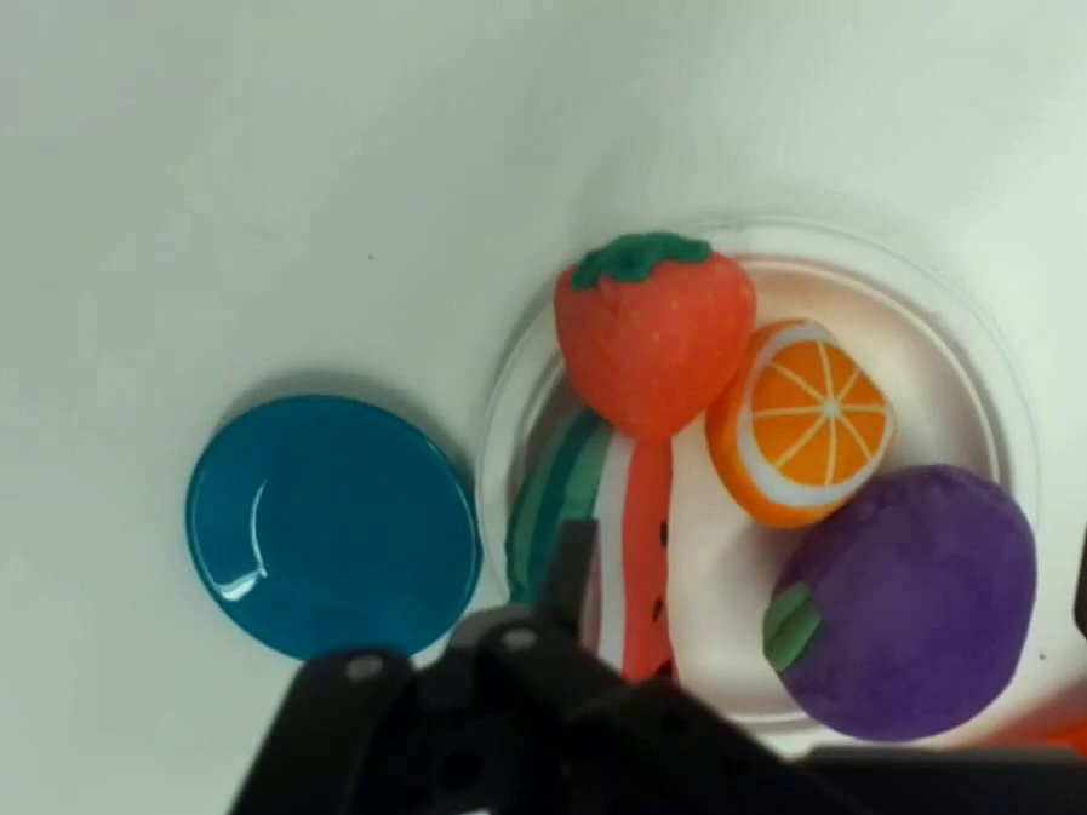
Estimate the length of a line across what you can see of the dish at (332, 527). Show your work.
Actual span ≈ 9.7 cm
Edge pixels: (187, 534), (474, 518)
Apparent span = √((474 - 187)² + (534 - 518)²) = 287 px
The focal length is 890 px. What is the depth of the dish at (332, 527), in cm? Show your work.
Depth = focal length · actual span / apparent span = 890 · 9.7 / 287 = 30.1 cm
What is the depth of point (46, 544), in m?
0.318
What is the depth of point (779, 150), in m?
0.270
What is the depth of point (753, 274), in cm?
27.5
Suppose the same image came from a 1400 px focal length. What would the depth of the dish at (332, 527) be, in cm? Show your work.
Depth = focal length · actual span / apparent span = 1400 · 9.7 / 287 = 47.3 cm
